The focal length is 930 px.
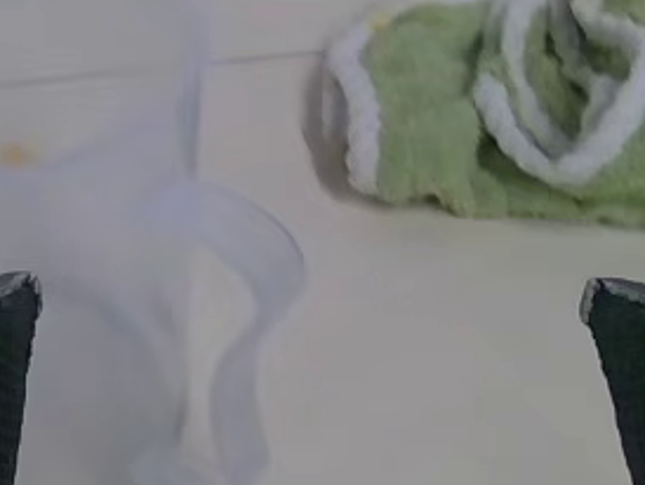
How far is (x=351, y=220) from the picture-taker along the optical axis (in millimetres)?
301

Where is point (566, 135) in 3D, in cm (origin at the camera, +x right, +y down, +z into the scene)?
(7.8, -3.5, 31.8)

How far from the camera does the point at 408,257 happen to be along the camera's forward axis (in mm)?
293

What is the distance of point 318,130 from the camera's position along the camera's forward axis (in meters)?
0.33

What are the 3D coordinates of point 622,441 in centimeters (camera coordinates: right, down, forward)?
(3.0, 2.0, 10.1)

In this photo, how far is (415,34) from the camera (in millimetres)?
354

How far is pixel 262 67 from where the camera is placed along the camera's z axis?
0.36 metres

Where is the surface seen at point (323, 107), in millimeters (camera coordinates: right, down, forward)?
(0, -47, 330)

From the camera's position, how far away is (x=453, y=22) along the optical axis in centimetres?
36.1

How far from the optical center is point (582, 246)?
1.027 ft

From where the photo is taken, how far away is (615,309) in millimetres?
99

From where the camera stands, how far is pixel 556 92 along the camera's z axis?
0.33 m
